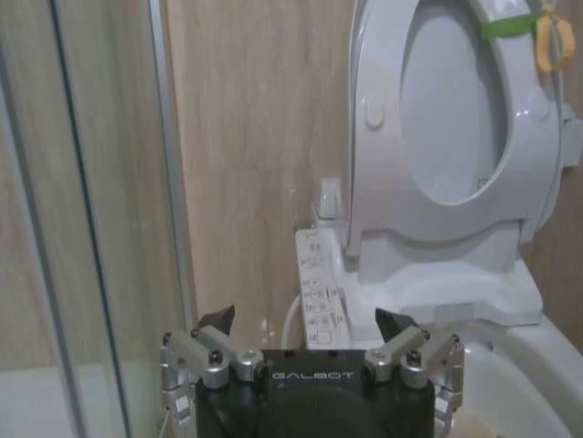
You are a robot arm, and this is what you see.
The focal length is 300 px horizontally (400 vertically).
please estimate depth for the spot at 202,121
80.9 cm
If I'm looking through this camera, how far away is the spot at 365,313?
52.5 cm
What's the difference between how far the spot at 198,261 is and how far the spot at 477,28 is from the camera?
29.3 cm
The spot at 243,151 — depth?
82.7 cm
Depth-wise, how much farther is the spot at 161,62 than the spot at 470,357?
13.8 cm
